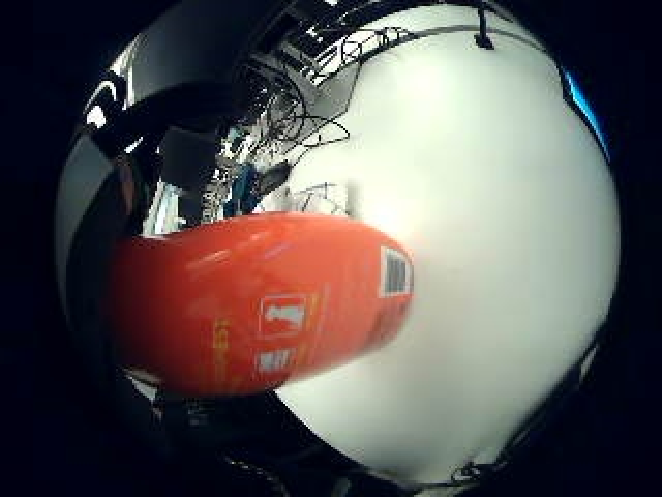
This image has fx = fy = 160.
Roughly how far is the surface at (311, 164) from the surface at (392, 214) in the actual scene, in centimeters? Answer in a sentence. The segment joining the surface at (311, 164) and the surface at (392, 214) has a length of 19.4 cm.
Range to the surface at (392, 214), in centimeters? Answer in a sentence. Seen from the camera, the surface at (392, 214) lies at a depth of 15.9 cm.
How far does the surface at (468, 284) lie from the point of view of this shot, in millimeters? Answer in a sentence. Along the camera's viewing axis, the surface at (468, 284) is 100 mm out.
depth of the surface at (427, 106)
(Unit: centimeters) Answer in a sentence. From the viewpoint of this photo, the surface at (427, 106) is 14.8 cm away.
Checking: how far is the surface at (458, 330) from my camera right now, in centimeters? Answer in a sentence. Measured from the camera, the surface at (458, 330) is 9.6 cm away.
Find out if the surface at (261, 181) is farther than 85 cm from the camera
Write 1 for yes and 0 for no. 0
